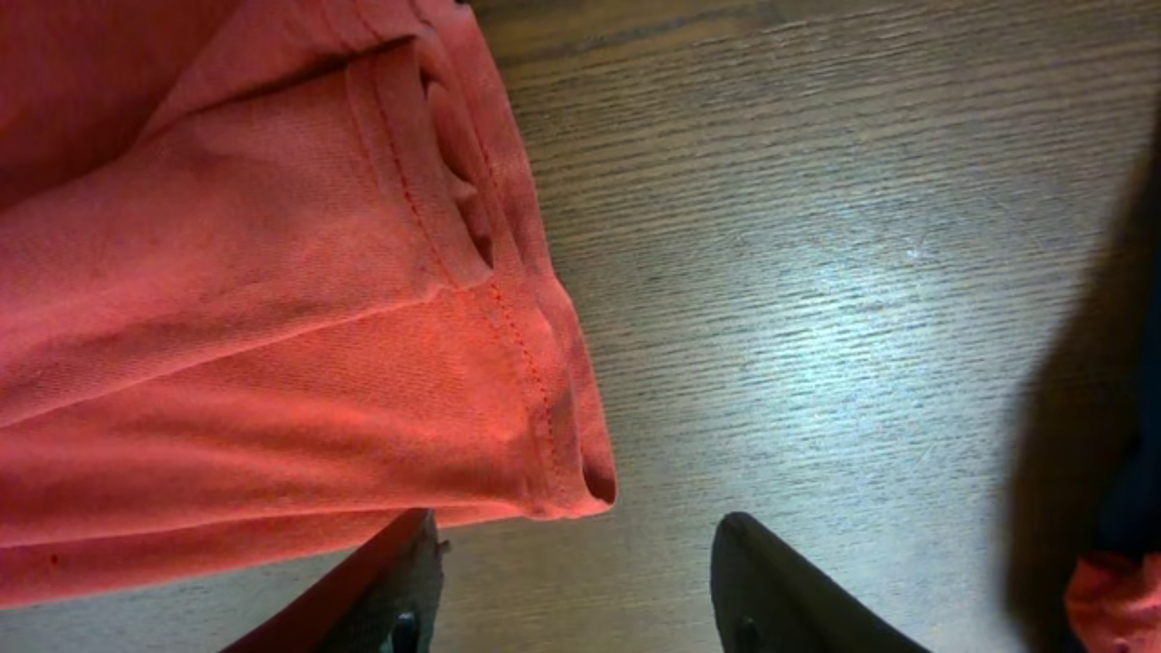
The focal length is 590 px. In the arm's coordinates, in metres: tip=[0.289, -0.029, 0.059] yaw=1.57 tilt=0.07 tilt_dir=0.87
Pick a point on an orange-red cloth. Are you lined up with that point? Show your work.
Orange-red cloth: pixel (296, 369)
Where the gripper would land: (562, 349)
Gap right in the picture ≈ -0.070 m
Gap up in the picture ≈ -0.008 m
Picture right, in the arm's axes = (cos(yaw), sin(yaw)) = (cos(1.57), sin(1.57)) = (0.001, 1.000)
Picture up, in the arm's axes = (-sin(yaw), cos(yaw)) = (-1.000, 0.001)
Move = gap right × picture right + gap up × picture up = -0.070 × (0.001, 1.000) + (-0.008) × (-1.000, 0.001) = (0.008, -0.070) m
New position = tip + move = (0.289, -0.029) + (0.008, -0.070) = (0.297, -0.099) m
Distance to move = √(0.008² + (-0.070)²) = 0.070 m
Lined up (within 0.02 m)? 0.070 ≥ 0.02, so no
